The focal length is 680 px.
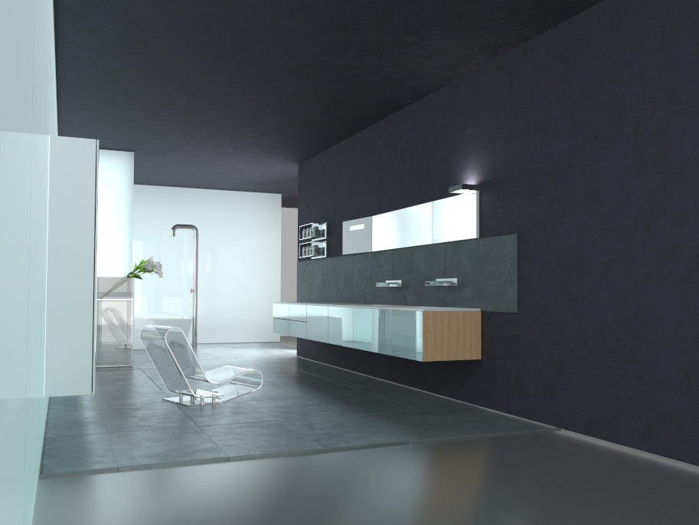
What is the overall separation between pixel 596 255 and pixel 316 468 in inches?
119

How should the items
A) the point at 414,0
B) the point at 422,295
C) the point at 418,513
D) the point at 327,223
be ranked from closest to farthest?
the point at 418,513, the point at 414,0, the point at 422,295, the point at 327,223

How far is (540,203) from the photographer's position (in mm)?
6599

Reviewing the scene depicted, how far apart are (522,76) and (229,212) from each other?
36.1 ft

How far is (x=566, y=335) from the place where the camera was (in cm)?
620

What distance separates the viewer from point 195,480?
4566 mm

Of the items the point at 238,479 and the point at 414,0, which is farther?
the point at 414,0

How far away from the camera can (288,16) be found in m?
6.29

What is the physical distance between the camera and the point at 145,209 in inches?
633

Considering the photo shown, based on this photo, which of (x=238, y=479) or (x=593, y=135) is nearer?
(x=238, y=479)

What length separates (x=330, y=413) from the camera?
701 centimetres

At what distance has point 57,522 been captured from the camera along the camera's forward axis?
12.2ft

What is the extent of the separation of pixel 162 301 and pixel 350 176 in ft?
23.5

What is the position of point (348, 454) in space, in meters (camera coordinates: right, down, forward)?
(-0.01, 1.51, 5.32)

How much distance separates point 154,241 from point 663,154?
13.0 meters

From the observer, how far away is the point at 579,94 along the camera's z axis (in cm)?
613

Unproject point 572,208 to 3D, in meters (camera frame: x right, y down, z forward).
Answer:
(2.03, -0.49, 6.18)

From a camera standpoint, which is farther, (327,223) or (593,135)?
(327,223)

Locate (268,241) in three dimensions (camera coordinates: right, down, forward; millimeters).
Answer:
(-2052, -521, 17198)

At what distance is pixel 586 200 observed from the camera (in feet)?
19.7

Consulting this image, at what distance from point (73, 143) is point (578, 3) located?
14.9ft

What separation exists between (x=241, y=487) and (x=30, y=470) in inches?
57.4

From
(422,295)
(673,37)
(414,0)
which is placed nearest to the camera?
(673,37)
